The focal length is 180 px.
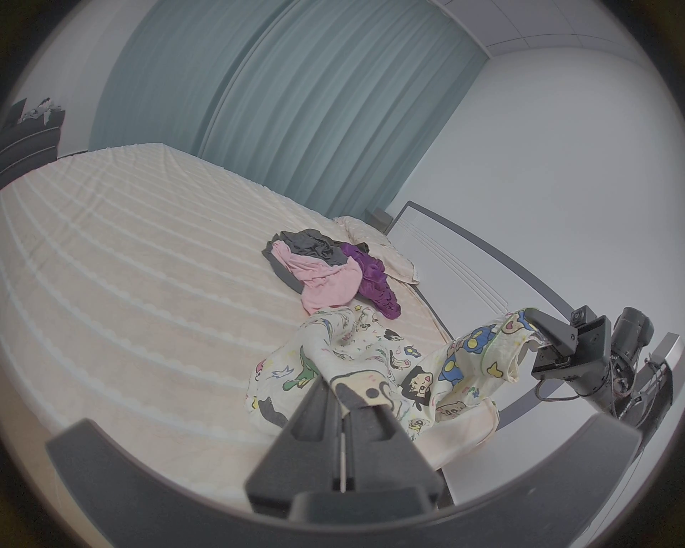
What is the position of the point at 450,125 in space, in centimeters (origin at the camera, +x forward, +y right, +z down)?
(125.8, 100.6, -137.6)

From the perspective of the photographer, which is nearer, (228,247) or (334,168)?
(228,247)

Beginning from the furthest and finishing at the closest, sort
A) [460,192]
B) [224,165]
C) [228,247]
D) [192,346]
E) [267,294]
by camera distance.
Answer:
[224,165] > [460,192] > [228,247] > [267,294] > [192,346]

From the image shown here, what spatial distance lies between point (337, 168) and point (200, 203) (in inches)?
47.90

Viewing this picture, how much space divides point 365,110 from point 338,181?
66.2 cm

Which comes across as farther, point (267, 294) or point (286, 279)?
point (286, 279)

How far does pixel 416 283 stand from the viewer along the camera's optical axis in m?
1.043

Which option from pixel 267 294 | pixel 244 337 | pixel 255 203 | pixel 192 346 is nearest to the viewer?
pixel 192 346

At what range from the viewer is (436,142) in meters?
1.368

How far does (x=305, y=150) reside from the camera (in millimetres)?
1327

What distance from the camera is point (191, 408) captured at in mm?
160

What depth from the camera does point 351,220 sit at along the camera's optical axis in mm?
1324

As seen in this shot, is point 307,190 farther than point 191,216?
Yes

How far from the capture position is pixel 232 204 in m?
0.688

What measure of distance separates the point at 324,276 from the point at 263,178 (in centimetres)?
132.4

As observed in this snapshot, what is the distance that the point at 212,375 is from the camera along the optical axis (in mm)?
215

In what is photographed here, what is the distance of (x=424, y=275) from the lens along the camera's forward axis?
3.385 feet

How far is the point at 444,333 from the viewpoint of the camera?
0.771 metres

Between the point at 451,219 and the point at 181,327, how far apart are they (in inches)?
50.79

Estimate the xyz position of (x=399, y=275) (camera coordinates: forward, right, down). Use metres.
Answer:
(1.027, 0.332, 0.009)

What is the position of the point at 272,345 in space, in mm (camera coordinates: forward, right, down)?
(318, -128, 133)

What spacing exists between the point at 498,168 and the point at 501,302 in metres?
0.806

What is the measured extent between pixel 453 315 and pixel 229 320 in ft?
2.894
